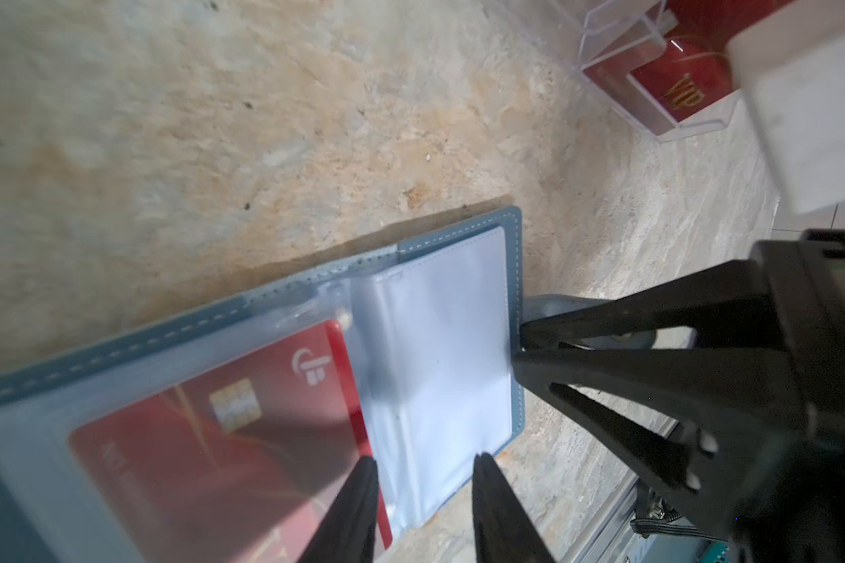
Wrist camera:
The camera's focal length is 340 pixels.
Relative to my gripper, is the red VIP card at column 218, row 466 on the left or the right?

left

